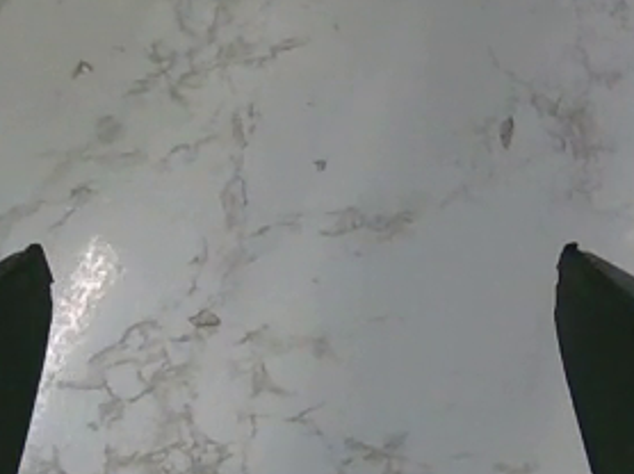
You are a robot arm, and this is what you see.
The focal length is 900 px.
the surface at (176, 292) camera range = 38.5 centimeters
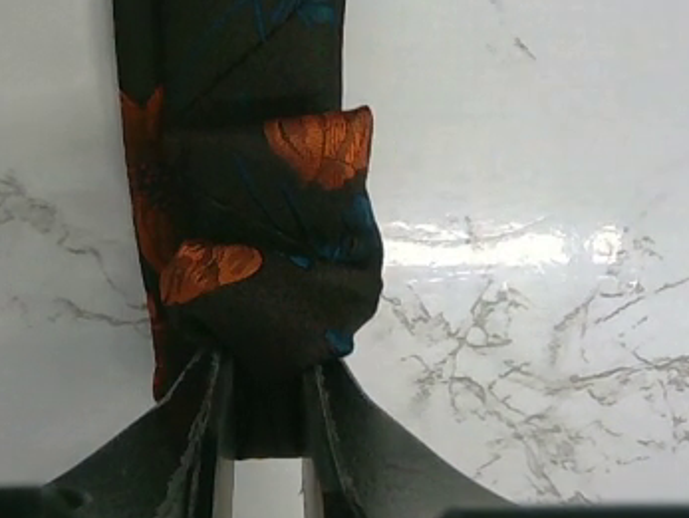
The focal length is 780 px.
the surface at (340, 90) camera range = 14.8 centimeters
